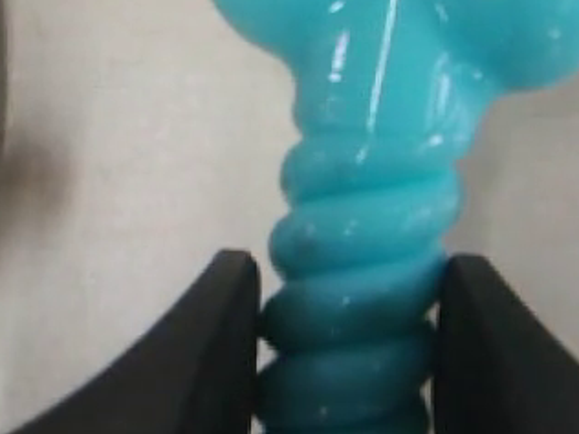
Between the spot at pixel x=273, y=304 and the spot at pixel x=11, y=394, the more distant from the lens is the spot at pixel x=11, y=394.
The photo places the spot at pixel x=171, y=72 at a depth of 15.5 cm.
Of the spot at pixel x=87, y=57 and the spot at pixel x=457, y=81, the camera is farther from the spot at pixel x=87, y=57.
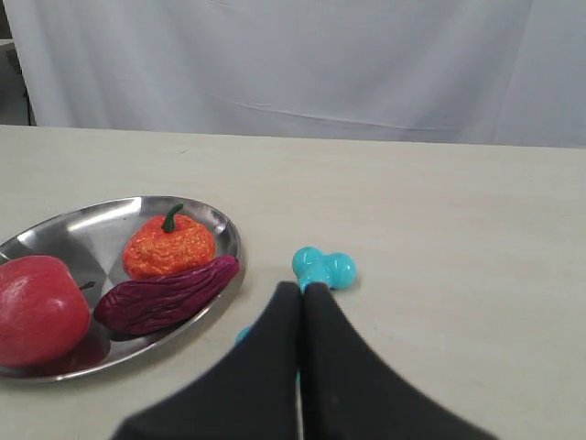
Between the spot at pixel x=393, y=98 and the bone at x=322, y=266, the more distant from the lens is the spot at pixel x=393, y=98.
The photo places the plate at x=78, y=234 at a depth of 50.6 cm.
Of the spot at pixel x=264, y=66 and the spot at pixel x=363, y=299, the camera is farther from the spot at pixel x=264, y=66.
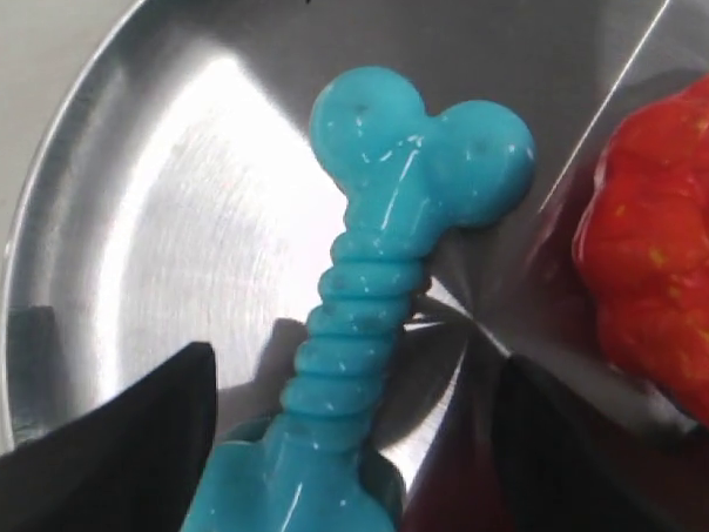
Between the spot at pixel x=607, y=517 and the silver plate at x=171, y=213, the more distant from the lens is the silver plate at x=171, y=213.
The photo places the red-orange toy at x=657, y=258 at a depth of 12.2 cm.
